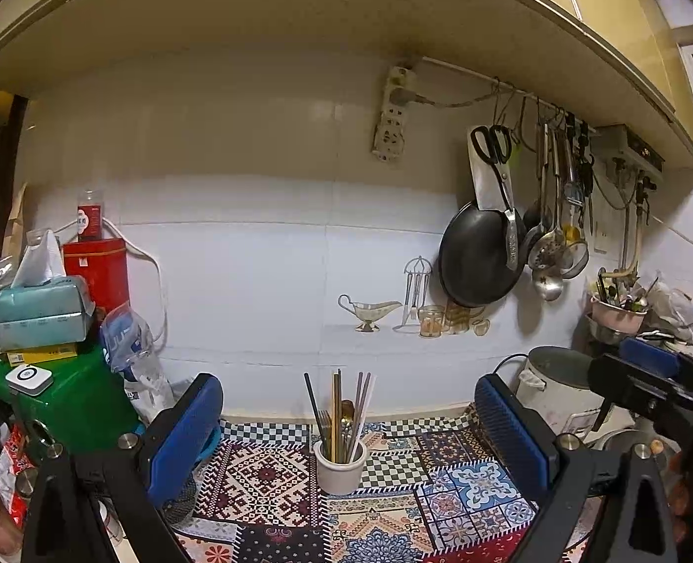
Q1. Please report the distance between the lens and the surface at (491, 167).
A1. Around 50.3 cm

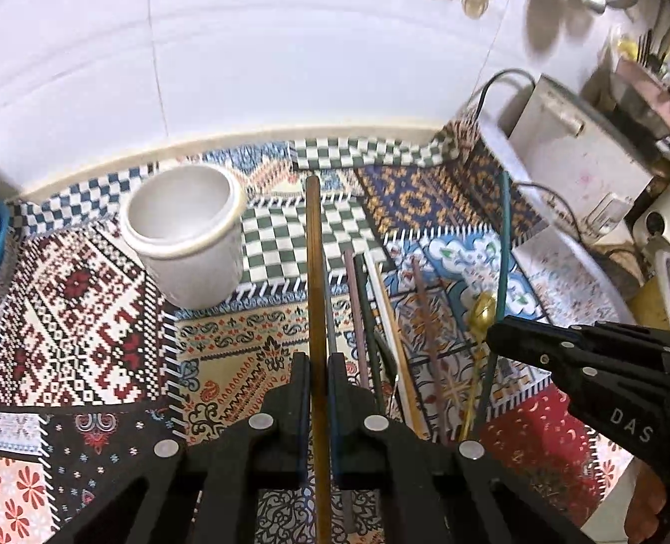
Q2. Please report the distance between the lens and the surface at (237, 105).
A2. Around 30.5 cm

